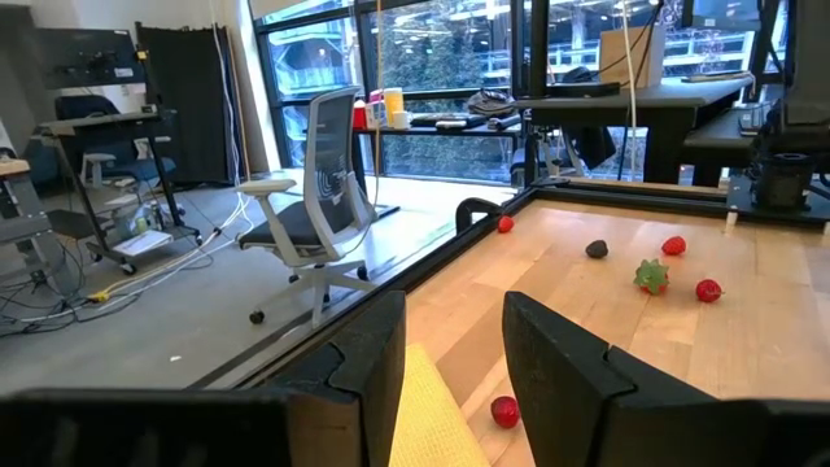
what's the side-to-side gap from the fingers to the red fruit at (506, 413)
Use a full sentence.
The lateral shift required before the jaws line up with the red fruit at (506, 413) is 5.4cm right.

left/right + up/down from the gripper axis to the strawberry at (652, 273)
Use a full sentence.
The in-plane displacement from the gripper axis to the strawberry at (652, 273) amounts to 24.8cm right and 13.9cm down.

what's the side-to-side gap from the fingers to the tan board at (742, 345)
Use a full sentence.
The lateral shift required before the jaws line up with the tan board at (742, 345) is 28.2cm right.

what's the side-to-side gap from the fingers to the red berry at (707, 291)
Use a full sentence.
The lateral shift required before the jaws line up with the red berry at (707, 291) is 29.5cm right.

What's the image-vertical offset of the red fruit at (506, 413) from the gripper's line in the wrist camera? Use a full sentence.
In the eye-in-hand camera, the up/down gap between the gripper's aim and the red fruit at (506, 413) is 17.4cm down.

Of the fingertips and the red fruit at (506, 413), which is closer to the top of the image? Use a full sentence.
The fingertips are nearer the top of the image than the red fruit at (506, 413).

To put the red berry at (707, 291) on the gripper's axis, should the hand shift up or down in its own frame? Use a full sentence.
In the gripper's own frame, the vertical direction toward the red berry at (707, 291) is down.

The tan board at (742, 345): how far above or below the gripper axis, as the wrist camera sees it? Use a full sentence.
For the arm to point straight at the tan board at (742, 345), its up/down shift in the gripper's own frame is 16.5cm down.

